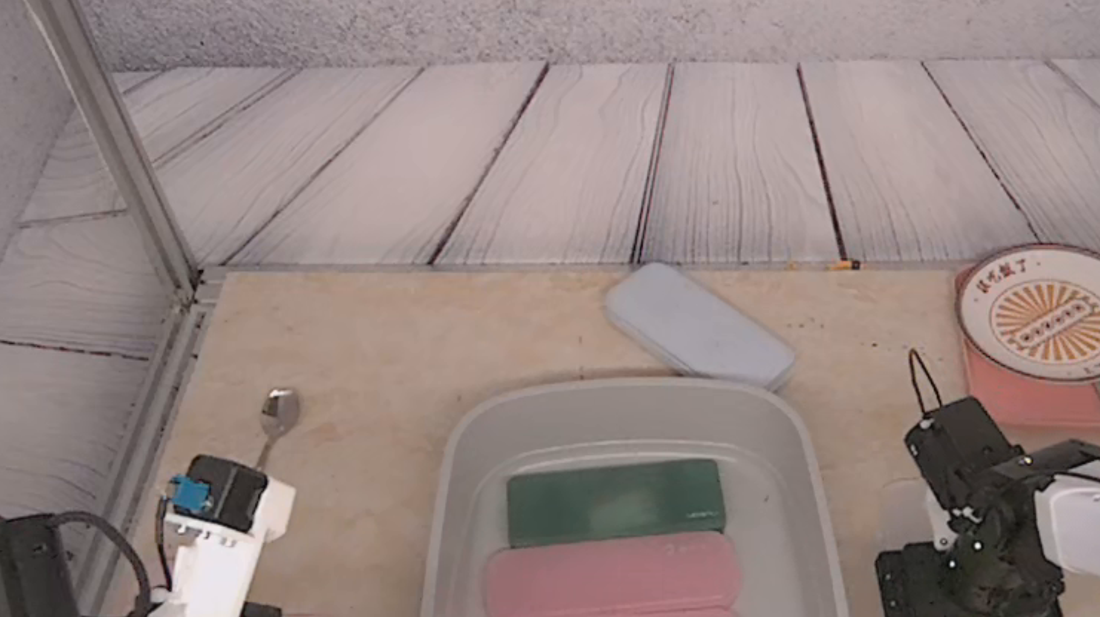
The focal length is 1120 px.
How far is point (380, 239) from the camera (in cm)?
124.7
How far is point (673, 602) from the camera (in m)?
0.968
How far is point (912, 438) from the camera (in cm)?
82.3
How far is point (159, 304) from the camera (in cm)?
125.8
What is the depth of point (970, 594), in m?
0.823
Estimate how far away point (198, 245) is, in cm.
124.8
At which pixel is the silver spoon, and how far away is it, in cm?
(279, 405), 110.1 cm
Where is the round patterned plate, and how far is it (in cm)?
(1038, 312), 117.8 cm
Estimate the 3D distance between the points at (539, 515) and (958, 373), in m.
0.447
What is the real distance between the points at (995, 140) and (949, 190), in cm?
7.4
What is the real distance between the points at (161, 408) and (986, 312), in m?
0.862
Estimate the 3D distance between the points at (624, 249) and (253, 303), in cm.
40.9
